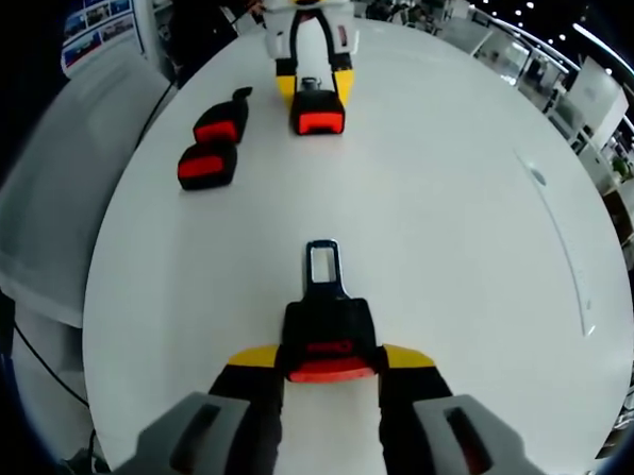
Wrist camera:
At what distance from the camera does the point at (505, 172) appear (inches)? Round it. Say it as you would aloud.
Answer: Eight inches
Please report the distance between the lens and the point at (314, 117). Answer in inches. Round it. Say it as you would aloud.
Answer: Eight inches
Length of the straight line joining the point at (335, 241) and the point at (336, 400) (inches)? Round it. Say it as you would aloud.
Answer: Four inches
Depth reading at the point at (364, 204) (inches)? Round it. Say it as you would aloud.
Answer: Seven inches
From where this photo was taken, how far away is the point at (307, 192) (inches)? Round it. Say it as you would aloud.
Answer: Seven inches
which is nearer, the point at (336, 400) or the point at (335, 241)
Answer: The point at (336, 400)
How far from the camera would you say the point at (406, 228) is (inches)? Round it. Say it as you would aloud.
Answer: Six inches
